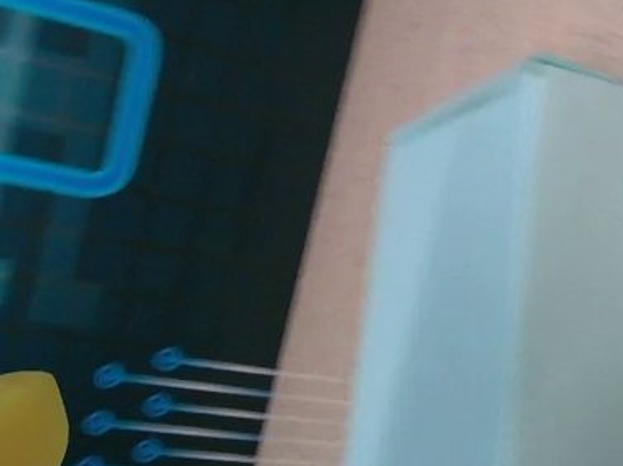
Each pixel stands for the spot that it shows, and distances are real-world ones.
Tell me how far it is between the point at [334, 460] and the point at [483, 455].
22.3 centimetres

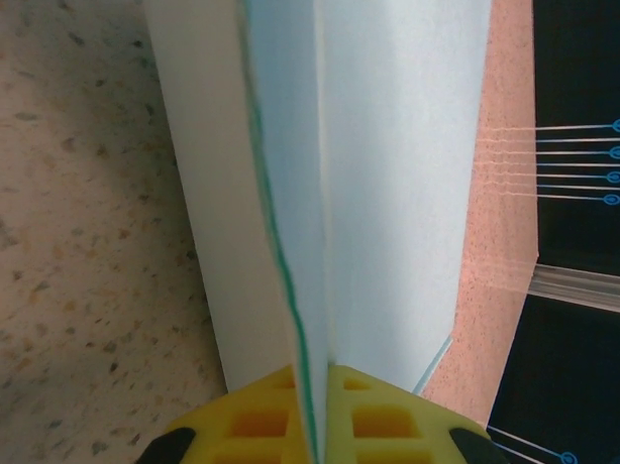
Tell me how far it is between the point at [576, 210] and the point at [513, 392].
27.1 centimetres

